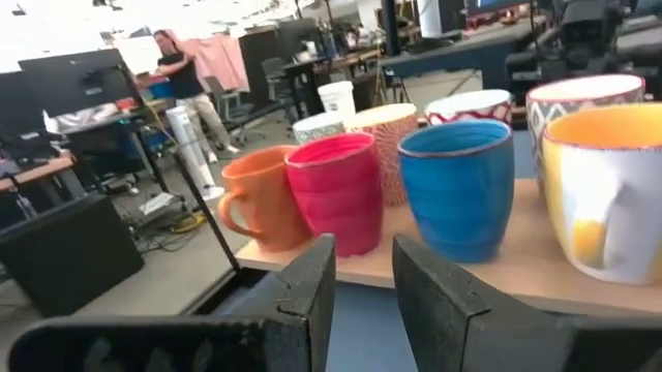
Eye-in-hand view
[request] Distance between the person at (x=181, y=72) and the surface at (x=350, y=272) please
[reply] 416 centimeters
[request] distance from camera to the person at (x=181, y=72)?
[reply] 380 centimeters
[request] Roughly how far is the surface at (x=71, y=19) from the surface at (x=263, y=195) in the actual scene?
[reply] 583 centimeters
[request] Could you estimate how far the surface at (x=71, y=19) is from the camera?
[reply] 444 centimeters
